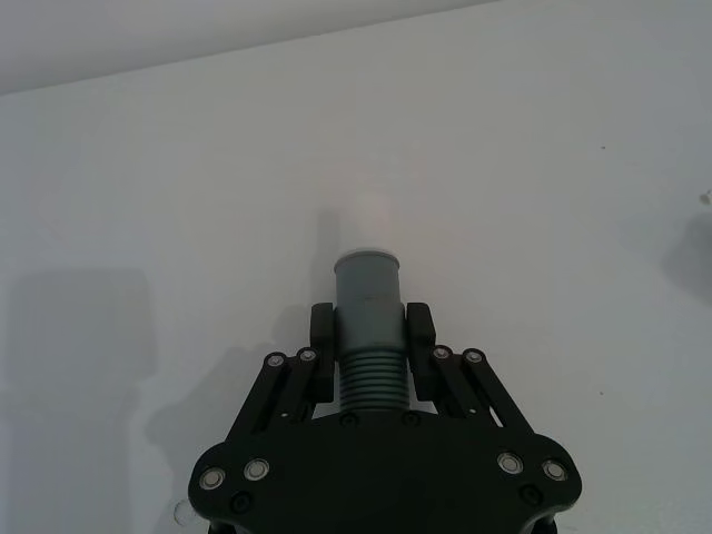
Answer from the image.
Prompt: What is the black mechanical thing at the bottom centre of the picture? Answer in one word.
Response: Gripper

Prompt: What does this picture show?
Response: It shows a black gripper with a grey-green, partly ribbed cylinder between its two fingers, against a plain pale surface.

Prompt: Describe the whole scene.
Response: A black two-fingered gripper reaches in from the bottom of the picture, with a grey-green cylindrical object that has a ribbed lower part between its fingers. Behind it is a plain, pale surface with a few small marks and some soft shadows. Nothing else is clearly set out in view.

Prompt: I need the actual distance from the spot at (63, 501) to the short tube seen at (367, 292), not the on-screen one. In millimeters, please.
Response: Around 134 mm.

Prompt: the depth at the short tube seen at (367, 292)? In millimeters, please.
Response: Around 161 mm.

